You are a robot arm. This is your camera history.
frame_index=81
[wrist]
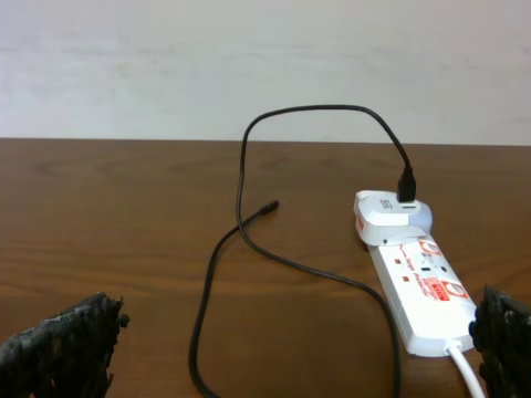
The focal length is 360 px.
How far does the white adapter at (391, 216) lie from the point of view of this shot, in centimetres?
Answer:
32.5
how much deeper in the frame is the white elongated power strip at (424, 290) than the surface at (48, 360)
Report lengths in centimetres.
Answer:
21.6
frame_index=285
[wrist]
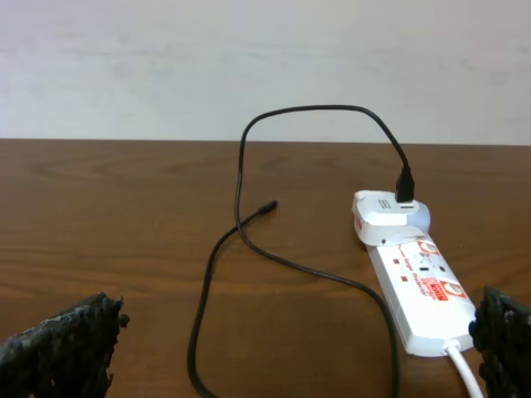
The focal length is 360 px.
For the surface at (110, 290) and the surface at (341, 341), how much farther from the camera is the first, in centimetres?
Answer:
5.4
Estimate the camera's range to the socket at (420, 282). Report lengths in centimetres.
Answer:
29.4
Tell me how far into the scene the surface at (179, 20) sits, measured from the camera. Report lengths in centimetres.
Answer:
51.8
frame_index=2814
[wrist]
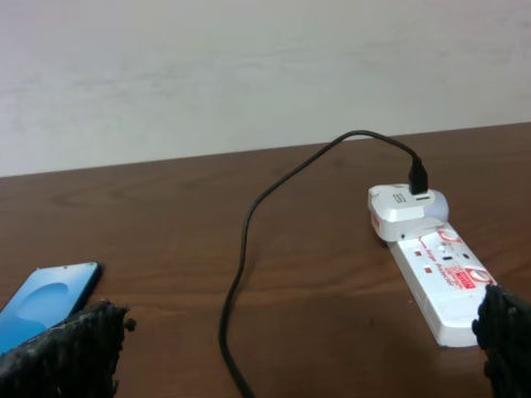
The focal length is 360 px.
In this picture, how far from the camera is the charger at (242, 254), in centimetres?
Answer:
36.1
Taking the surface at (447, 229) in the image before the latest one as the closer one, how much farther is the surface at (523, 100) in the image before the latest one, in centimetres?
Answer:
16.5
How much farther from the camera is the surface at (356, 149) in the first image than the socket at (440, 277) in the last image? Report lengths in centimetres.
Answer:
29.9
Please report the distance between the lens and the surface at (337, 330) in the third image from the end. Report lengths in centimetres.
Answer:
28.9
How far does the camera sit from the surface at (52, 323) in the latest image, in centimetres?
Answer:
32.2
